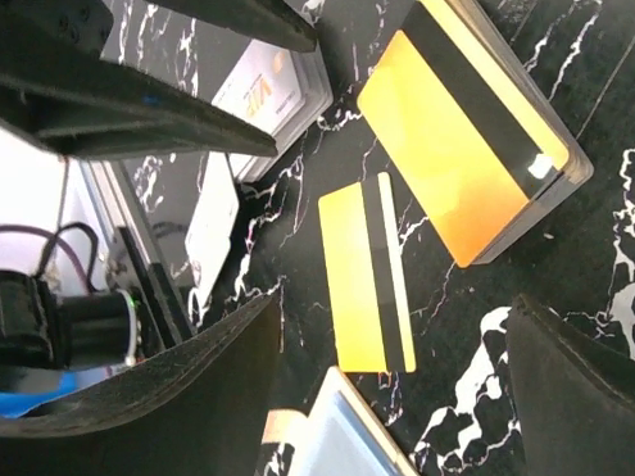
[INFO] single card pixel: 367,273
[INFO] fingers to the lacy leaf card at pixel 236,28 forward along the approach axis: Lacy leaf card not found
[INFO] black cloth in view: No
